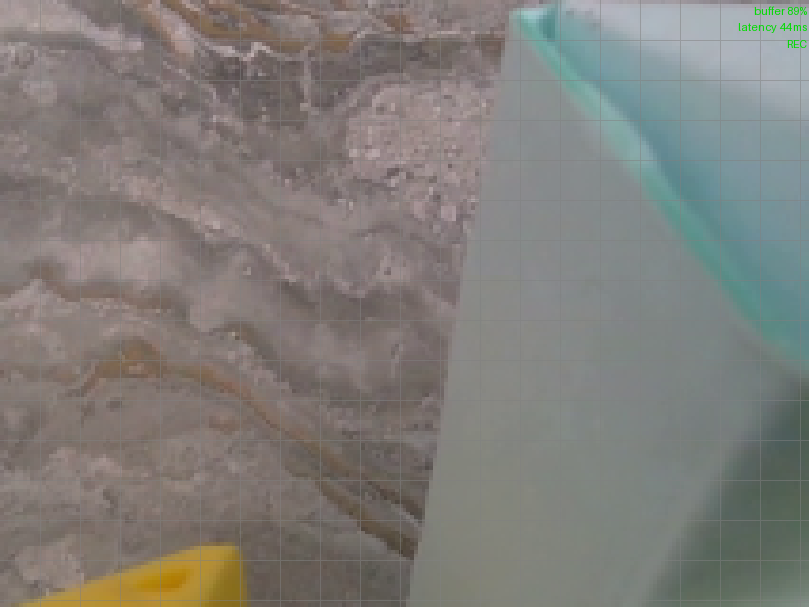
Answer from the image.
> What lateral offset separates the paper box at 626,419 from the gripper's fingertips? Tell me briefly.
Close to 1.7 centimetres to the right.
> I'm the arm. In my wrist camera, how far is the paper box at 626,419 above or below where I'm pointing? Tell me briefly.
Jog 4.3 centimetres up.
